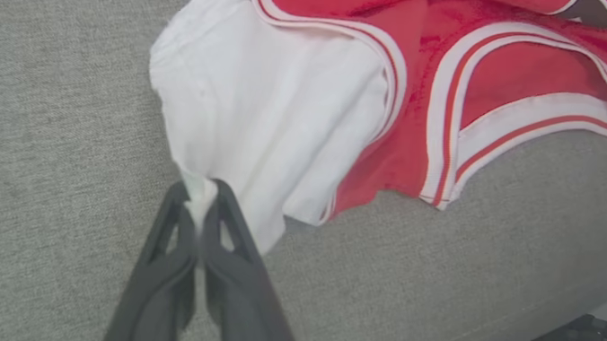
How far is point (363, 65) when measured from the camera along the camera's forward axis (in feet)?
0.578

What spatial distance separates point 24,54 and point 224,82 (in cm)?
9.6

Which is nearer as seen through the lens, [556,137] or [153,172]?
[153,172]

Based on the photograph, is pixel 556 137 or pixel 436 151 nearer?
pixel 436 151

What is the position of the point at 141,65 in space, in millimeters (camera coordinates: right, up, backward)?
(-75, 50, -197)

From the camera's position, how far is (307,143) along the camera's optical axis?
160 millimetres

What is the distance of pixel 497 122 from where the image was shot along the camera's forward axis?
25.9 centimetres

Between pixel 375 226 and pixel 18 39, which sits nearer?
pixel 18 39

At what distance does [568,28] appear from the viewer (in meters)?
0.284

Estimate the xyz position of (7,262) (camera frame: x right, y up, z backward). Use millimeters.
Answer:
(-116, -37, -157)

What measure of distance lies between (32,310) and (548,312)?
275mm

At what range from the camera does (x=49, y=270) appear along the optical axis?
16.3cm

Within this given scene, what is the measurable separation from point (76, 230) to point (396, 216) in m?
0.151

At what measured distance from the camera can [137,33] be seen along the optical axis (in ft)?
0.656

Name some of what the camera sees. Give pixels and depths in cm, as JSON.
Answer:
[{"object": "sleeve", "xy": [269, 114], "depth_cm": 16.5}]

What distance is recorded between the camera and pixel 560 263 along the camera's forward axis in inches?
10.94

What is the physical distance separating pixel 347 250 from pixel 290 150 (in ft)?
0.265

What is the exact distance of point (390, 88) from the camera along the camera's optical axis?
17.9 cm
